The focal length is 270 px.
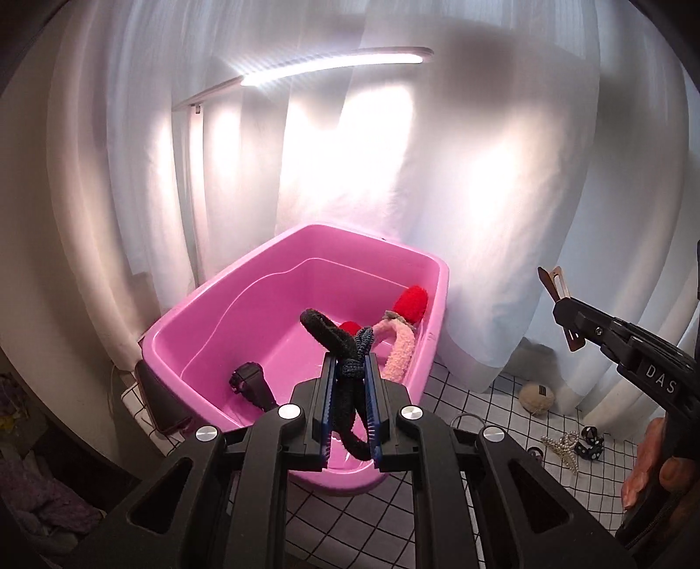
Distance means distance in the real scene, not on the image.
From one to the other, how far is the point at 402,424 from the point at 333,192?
399mm

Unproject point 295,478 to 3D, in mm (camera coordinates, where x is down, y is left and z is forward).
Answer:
(119, 35, 140)

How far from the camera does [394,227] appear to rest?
408 mm

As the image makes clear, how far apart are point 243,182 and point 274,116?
0.465 ft

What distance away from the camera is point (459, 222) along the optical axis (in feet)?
1.303

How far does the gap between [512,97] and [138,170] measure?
51.4 cm

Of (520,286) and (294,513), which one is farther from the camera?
(520,286)

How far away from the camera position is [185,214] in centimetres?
39.5

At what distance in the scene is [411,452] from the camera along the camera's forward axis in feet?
0.207

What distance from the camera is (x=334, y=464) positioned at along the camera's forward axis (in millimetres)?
302

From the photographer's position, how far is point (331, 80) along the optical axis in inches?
12.51

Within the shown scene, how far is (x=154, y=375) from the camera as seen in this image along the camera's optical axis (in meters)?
0.181

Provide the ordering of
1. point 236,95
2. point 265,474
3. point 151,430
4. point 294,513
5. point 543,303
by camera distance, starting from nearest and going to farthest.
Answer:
point 265,474 → point 294,513 → point 151,430 → point 236,95 → point 543,303

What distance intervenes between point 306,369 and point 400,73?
1.535 feet

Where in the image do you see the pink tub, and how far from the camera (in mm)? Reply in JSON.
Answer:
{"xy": [245, 280], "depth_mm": 335}

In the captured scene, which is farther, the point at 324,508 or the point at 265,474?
the point at 324,508

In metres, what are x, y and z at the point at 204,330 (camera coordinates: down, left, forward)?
(0.045, 0.172, 0.281)

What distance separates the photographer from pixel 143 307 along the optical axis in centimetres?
41.1
